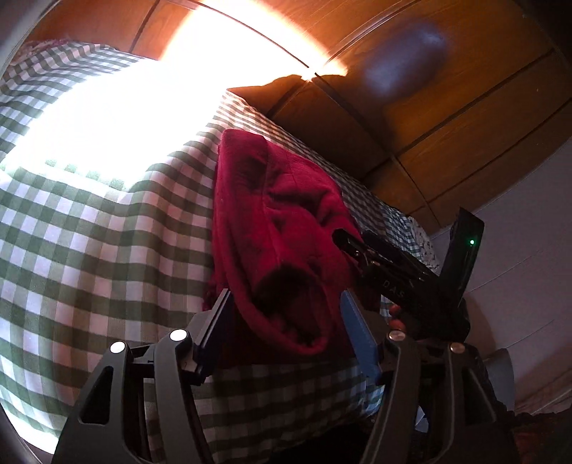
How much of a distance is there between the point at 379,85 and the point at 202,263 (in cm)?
52.5

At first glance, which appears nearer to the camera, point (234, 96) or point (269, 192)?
point (269, 192)

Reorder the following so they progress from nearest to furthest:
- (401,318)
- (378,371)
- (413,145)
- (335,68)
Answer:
(378,371), (401,318), (335,68), (413,145)

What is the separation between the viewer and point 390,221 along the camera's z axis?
65.7 cm

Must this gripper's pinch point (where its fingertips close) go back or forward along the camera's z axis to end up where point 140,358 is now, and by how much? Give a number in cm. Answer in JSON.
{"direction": "back", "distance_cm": 7.0}

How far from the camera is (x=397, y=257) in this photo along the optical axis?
0.825ft

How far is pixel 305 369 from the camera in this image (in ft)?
0.653

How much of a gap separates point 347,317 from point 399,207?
86.6 cm

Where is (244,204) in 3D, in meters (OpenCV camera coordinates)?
(-0.035, -0.029, 0.187)

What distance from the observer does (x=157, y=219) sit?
0.514 ft

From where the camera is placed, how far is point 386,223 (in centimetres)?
61.2

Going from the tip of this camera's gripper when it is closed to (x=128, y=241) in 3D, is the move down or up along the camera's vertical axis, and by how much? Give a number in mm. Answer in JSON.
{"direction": "up", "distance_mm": 32}

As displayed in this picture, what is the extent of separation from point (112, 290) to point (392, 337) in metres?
0.164

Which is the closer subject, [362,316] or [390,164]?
[362,316]

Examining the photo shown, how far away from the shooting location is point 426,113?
1.455 ft

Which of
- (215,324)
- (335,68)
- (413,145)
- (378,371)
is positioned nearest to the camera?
(378,371)

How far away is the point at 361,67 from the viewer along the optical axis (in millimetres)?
351

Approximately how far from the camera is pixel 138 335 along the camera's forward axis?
0.359 ft

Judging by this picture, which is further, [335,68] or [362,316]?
[335,68]

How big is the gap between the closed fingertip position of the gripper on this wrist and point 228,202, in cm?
9.3

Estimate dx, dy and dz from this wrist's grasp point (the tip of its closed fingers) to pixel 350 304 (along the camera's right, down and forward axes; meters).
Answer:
(0.032, -0.003, -0.033)

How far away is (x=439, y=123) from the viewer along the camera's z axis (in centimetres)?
47.0

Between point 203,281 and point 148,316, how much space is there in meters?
0.056

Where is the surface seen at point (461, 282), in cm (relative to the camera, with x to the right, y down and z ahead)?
(16.1, 4.0, 14.8)

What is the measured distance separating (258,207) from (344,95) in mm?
410

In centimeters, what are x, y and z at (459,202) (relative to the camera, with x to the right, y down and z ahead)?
(86.4, -17.5, 81.9)

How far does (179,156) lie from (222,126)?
11.7 centimetres
